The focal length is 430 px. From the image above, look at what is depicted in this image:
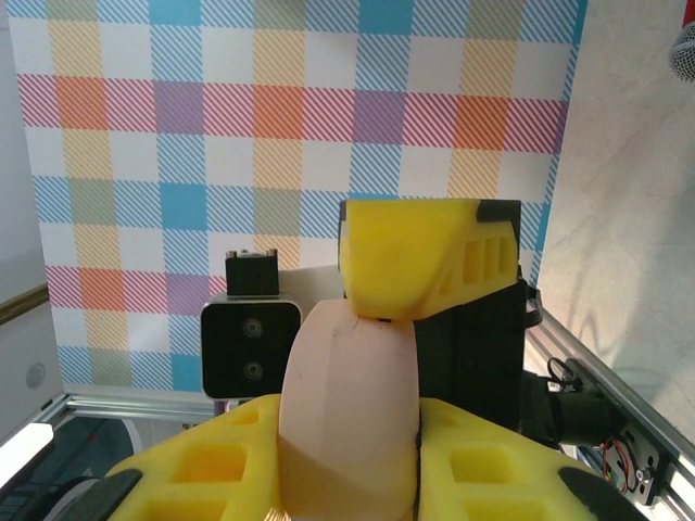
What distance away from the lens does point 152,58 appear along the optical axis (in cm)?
72.3

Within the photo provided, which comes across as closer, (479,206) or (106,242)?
(479,206)

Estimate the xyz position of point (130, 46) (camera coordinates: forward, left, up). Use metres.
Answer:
(0.720, 0.360, 0.368)

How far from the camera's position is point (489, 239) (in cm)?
11.0

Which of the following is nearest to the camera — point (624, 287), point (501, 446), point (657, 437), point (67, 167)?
point (501, 446)

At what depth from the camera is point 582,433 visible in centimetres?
49.5

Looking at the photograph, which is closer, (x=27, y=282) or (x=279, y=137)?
(x=279, y=137)

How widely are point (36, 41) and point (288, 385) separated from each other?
3.008 feet

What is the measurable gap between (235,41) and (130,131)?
0.807ft

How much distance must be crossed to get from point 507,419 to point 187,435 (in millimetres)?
131

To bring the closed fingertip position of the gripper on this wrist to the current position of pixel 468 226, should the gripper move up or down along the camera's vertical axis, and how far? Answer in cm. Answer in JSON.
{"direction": "up", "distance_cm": 4.3}

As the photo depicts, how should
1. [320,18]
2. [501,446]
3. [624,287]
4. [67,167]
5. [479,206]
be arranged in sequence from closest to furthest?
1. [501,446]
2. [479,206]
3. [624,287]
4. [320,18]
5. [67,167]

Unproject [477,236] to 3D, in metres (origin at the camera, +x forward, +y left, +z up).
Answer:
(0.104, -0.033, 0.006)

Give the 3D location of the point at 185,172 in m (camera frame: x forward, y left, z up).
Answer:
(0.774, 0.286, 0.164)

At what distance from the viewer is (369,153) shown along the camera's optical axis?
0.75m

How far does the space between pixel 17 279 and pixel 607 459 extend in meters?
2.17

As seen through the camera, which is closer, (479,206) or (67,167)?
(479,206)

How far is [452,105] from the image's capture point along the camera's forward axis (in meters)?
0.72

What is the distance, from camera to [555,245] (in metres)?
0.68

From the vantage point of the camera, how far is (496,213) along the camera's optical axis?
0.11 meters

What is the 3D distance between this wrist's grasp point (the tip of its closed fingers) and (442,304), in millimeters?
33

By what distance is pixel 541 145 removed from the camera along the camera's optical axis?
0.73 meters

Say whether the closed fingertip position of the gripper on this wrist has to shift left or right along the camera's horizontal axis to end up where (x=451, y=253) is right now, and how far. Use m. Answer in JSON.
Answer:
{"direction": "right", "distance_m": 0.022}

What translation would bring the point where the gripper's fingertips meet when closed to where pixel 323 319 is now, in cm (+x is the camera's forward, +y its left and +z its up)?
(0.0, 0.6, 2.3)

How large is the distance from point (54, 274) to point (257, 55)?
1.922 feet

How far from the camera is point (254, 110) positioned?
74.0 centimetres
